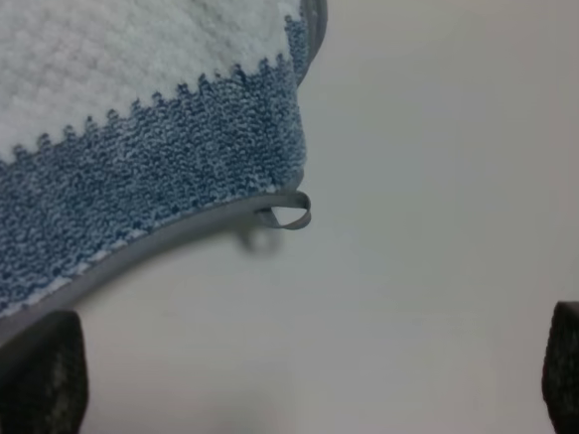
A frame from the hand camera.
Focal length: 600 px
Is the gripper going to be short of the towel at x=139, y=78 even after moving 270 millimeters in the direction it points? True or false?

False

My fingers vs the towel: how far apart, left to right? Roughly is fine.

54 millimeters left

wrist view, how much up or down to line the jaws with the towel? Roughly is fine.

31 millimeters up

